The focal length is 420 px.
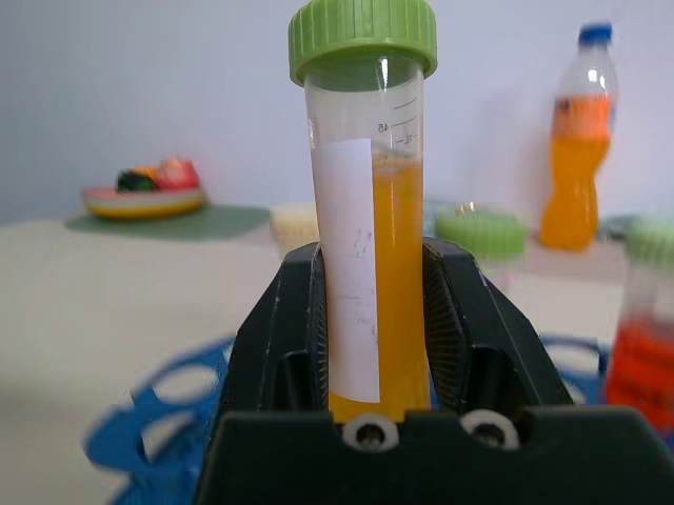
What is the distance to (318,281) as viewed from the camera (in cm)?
8.6

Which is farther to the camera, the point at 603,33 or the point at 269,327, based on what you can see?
the point at 603,33

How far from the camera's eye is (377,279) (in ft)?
0.284

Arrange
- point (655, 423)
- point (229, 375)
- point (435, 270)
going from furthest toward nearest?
point (655, 423) → point (435, 270) → point (229, 375)

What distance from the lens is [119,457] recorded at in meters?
0.142

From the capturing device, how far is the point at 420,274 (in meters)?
0.093

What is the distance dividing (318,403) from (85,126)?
954 millimetres

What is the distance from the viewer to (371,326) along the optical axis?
0.292ft

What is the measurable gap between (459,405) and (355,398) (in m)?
0.032

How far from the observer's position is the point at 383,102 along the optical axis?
80mm

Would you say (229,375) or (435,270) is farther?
(435,270)

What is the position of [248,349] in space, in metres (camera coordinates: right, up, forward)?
(-0.013, -0.015, 0.065)

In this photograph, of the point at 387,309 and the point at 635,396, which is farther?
the point at 635,396

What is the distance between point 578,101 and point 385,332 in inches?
18.79

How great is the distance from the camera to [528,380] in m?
0.059

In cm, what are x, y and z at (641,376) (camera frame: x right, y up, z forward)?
(12.2, -4.9, 16.3)

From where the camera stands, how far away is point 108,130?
817 millimetres

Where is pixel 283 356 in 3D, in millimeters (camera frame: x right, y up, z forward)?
(-8, -16, 63)

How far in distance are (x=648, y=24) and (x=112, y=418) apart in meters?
0.634

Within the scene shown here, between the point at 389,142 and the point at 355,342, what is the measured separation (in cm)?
4.2

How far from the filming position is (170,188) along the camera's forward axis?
721 mm

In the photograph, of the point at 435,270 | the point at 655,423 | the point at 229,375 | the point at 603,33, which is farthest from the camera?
the point at 603,33
